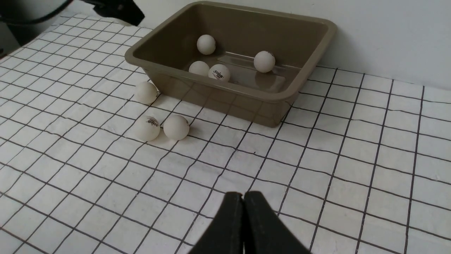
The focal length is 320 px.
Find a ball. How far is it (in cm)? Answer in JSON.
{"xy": [263, 60], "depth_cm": 60.1}
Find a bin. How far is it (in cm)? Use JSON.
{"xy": [249, 30], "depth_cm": 63.0}
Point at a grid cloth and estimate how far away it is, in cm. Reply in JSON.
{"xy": [105, 193], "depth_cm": 46.4}
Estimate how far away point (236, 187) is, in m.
0.447
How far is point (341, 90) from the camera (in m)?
0.567
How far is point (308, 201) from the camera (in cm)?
41.7
